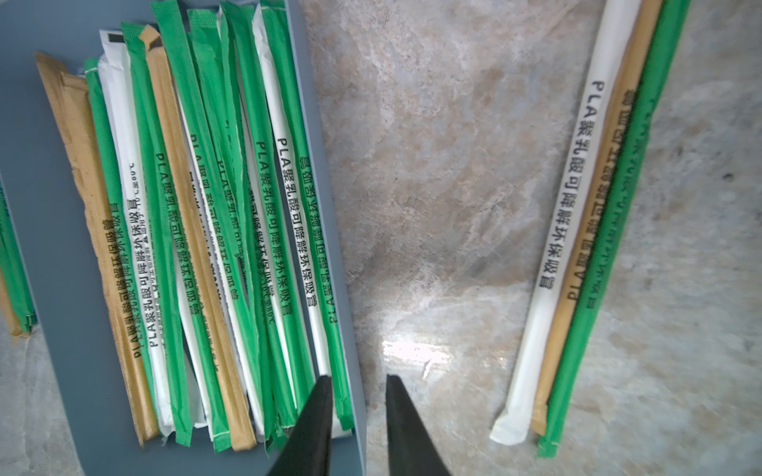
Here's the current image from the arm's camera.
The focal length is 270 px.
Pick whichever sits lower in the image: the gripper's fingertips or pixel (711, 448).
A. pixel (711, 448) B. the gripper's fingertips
A. pixel (711, 448)
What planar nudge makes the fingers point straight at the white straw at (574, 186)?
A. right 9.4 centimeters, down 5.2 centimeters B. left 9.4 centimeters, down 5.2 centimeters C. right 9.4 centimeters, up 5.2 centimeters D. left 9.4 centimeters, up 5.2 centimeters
C. right 9.4 centimeters, up 5.2 centimeters
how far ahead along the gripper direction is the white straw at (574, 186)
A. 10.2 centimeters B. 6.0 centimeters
B. 6.0 centimeters
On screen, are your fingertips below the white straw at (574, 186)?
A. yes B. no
A. yes
